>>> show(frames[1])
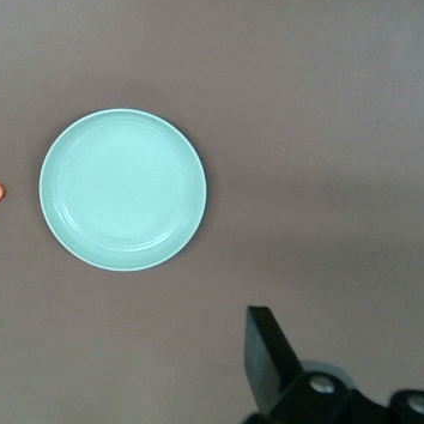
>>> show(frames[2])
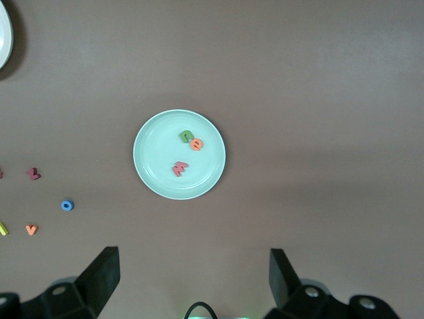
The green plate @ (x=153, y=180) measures 7.8 inches across.
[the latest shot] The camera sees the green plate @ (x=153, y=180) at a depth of 22.8 inches.
